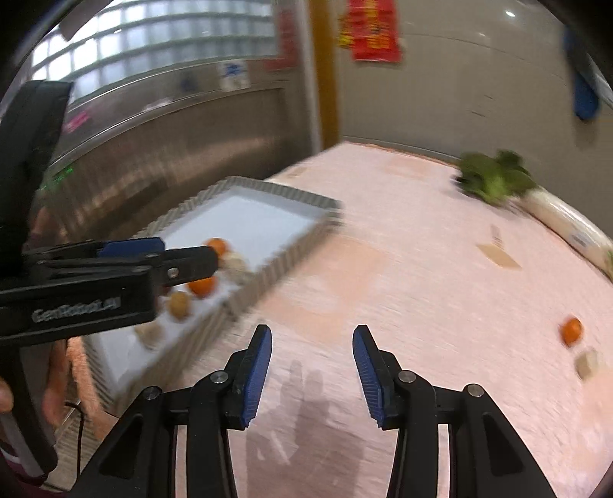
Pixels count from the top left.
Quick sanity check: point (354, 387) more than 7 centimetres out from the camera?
yes
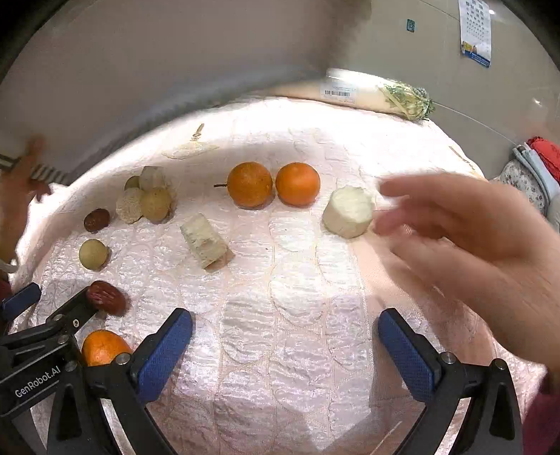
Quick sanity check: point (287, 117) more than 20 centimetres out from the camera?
yes
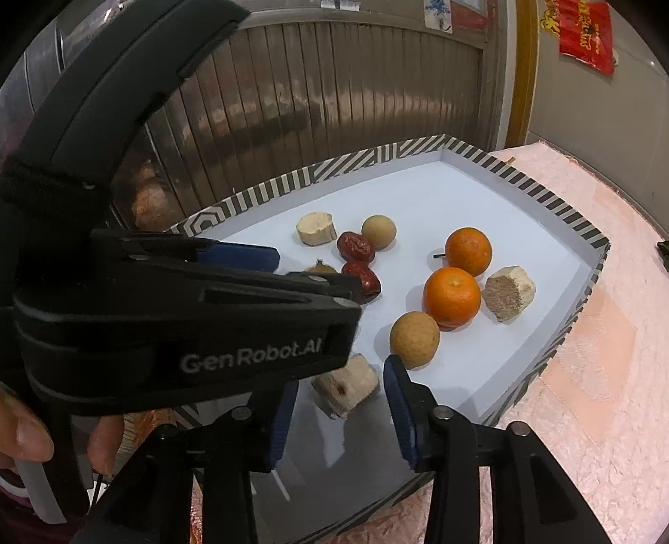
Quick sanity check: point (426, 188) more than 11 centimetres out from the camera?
yes
